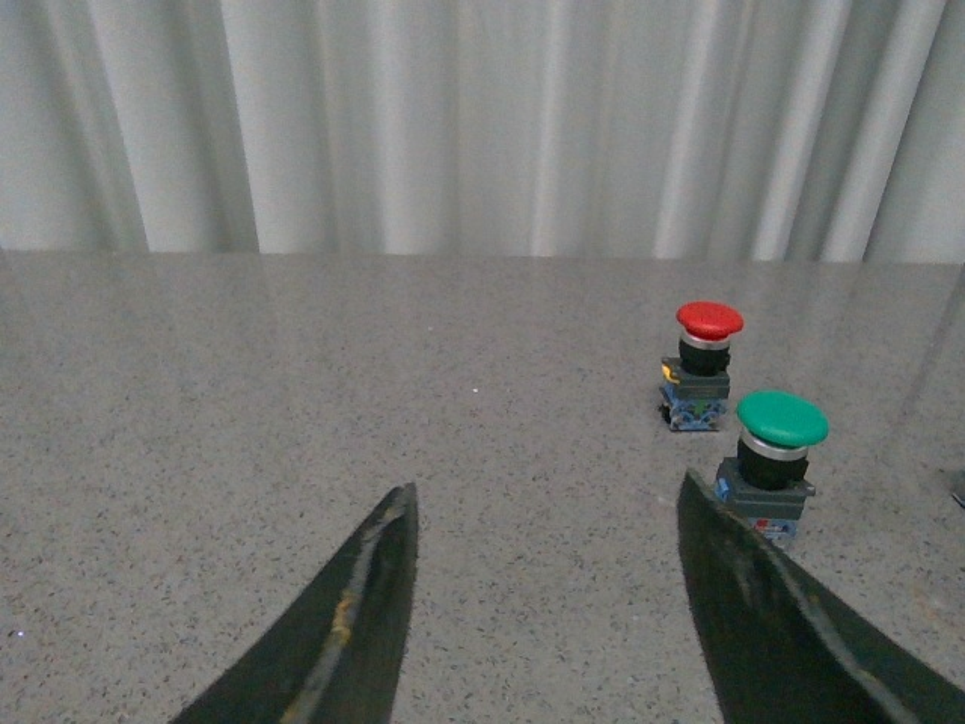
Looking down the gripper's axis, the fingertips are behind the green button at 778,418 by 5.5 inches.
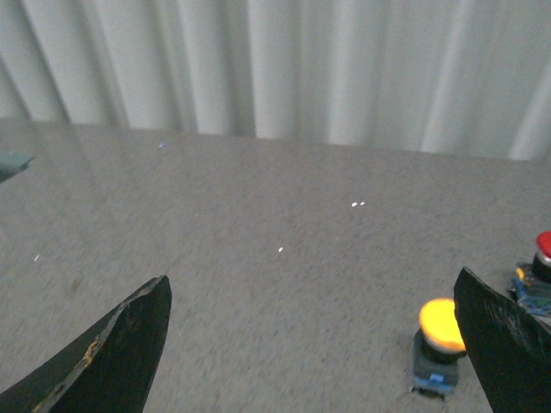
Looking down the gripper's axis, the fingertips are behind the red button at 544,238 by 6.2 inches.
